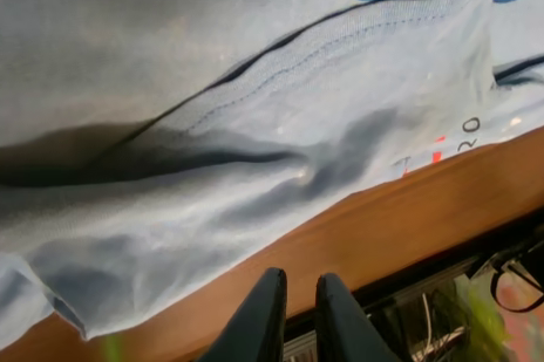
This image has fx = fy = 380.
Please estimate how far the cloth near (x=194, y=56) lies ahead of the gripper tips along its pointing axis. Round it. 0.06m.
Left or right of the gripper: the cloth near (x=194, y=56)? Left.
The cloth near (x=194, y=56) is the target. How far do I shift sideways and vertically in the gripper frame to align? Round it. Left by 0.04m, then up by 0.05m.
